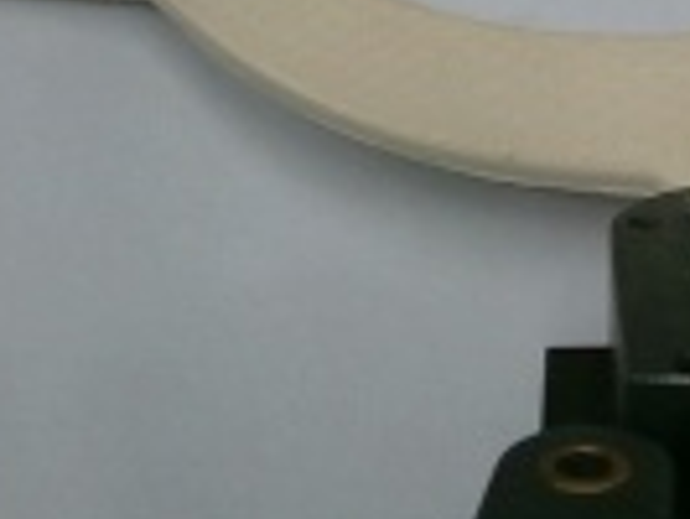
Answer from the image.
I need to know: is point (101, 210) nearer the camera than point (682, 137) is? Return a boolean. false
